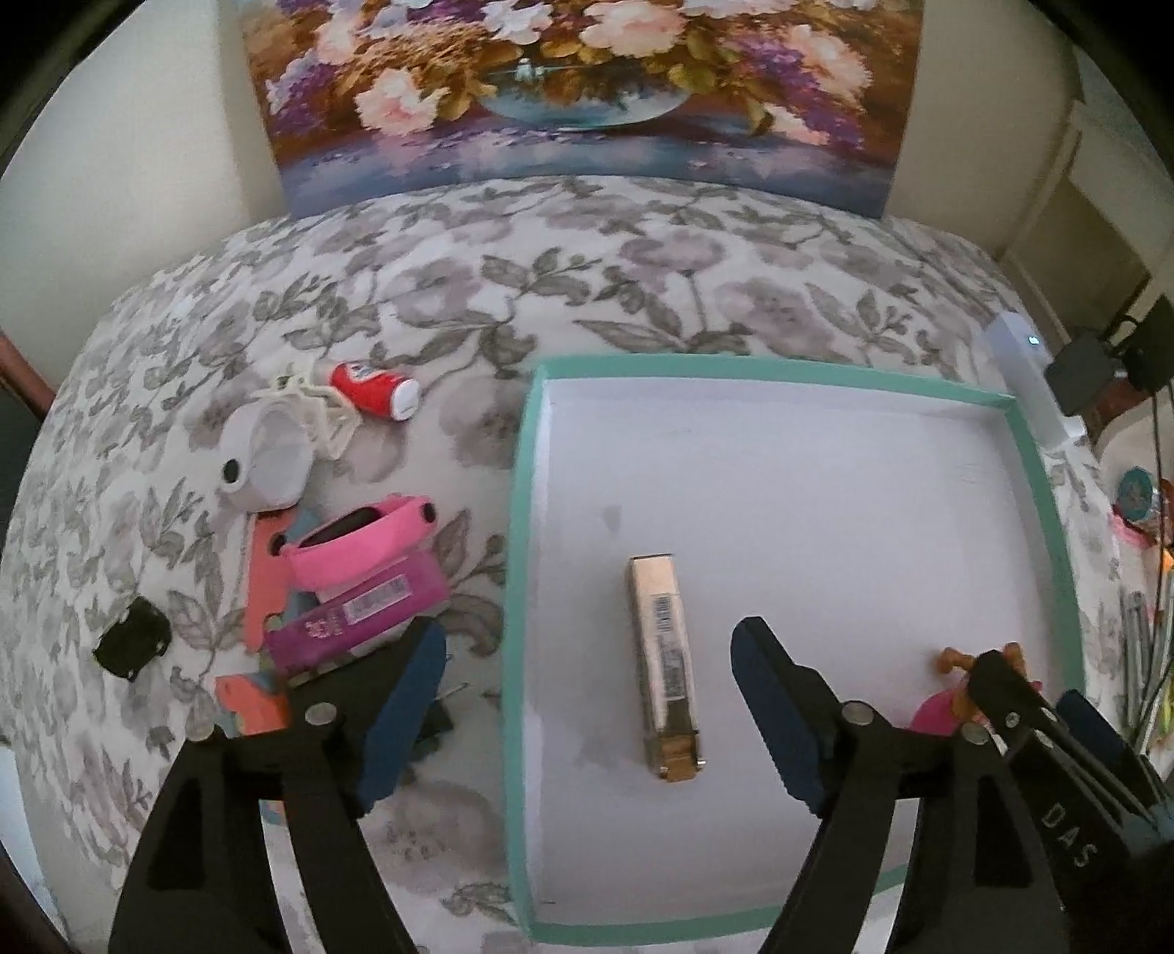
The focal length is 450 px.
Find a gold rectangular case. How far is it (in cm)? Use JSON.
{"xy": [662, 665], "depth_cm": 14.6}
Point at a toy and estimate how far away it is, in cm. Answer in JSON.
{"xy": [947, 698], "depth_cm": 12.2}
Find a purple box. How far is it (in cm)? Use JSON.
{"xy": [356, 613], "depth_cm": 14.2}
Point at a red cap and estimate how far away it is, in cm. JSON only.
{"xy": [375, 388], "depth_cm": 20.3}
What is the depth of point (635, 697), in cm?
16.1
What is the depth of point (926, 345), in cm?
23.2
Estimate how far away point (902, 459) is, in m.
0.20
